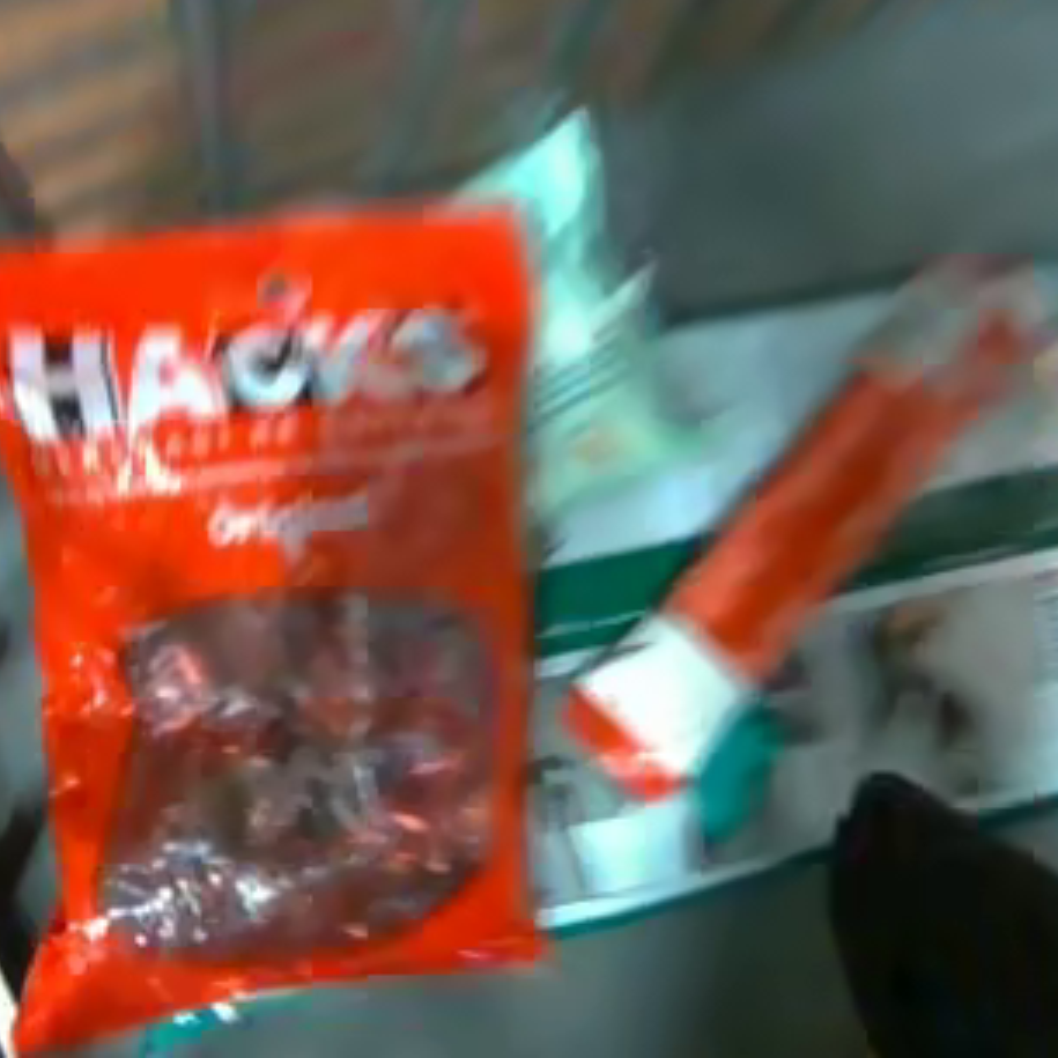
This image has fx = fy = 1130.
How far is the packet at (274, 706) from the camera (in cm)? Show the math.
True size ≈ 14.8 cm
Edges: (238, 230), (296, 984)
Size in the image = √((296 − 238)² + (984 − 230)²) = 756 px
Distance = focal length × true size ÷ size in the image = 1130 × 14.8 ÷ 756 = 22.1 cm
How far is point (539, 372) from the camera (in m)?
0.250
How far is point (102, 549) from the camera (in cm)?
20.7
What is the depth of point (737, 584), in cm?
25.8
